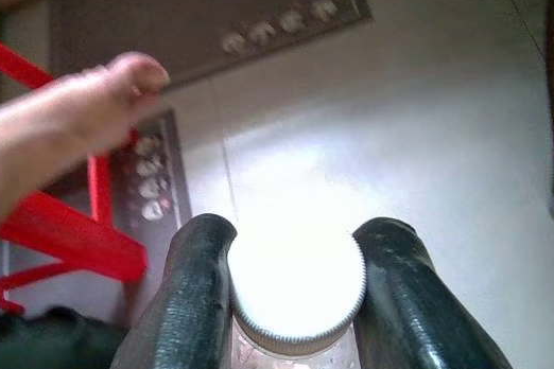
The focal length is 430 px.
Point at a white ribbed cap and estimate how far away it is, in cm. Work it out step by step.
Pixel: (297, 276)
Edge pixels: (291, 225), (307, 354)
Size in pixels = sqrt((307 - 291)^2 + (354 - 225)^2) = 130 px
Real size ≈ 2.5 cm
Distance from the camera = focal length * real size / size in pixels = 430 * 2.5 / 130 = 8.3 cm
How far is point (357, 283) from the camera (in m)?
0.079
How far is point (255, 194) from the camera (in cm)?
83.1
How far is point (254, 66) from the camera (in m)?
0.921
